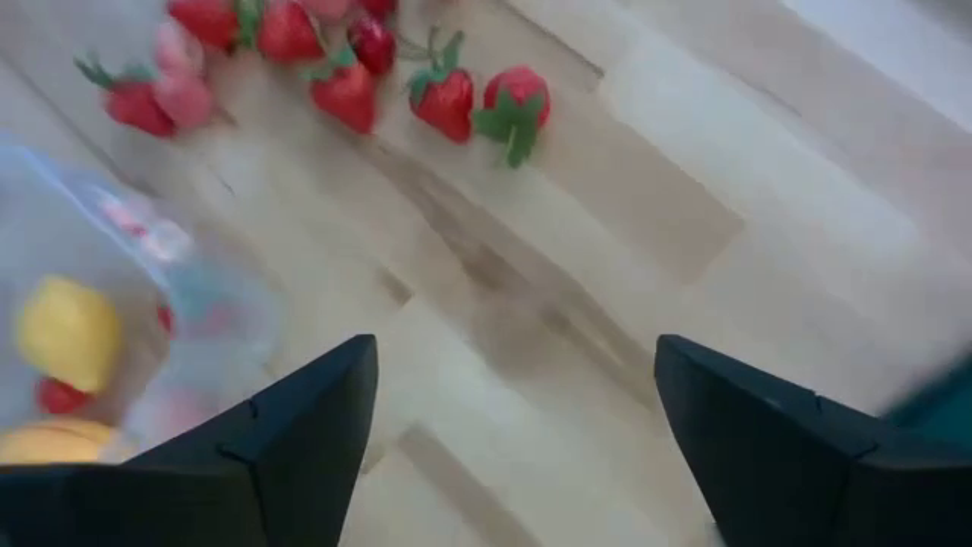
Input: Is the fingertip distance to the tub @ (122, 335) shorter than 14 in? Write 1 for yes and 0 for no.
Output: 1
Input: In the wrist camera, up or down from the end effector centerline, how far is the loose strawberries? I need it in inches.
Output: up: 2.1
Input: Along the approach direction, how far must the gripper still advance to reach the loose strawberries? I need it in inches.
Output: 5.6
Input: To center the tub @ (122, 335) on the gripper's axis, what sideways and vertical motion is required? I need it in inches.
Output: left: 8.6, down: 3.1
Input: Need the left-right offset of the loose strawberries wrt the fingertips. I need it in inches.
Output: left: 1.2
